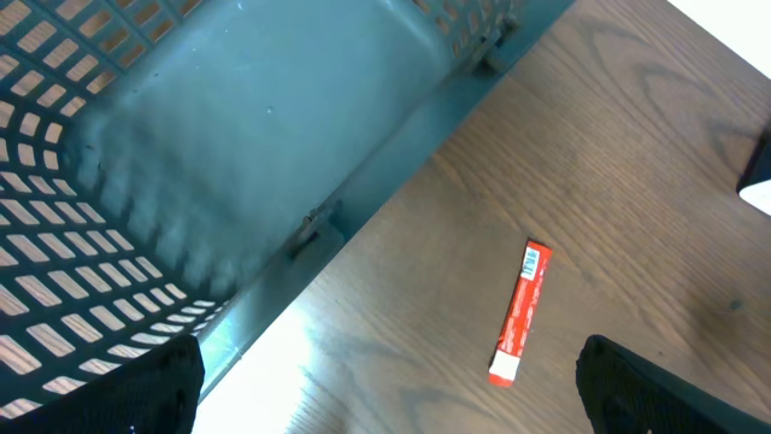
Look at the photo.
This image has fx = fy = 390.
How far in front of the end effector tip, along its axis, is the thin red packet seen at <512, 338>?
25.4 cm
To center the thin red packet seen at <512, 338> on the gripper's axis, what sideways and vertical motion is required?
13.5 cm to the right / 23.3 cm down
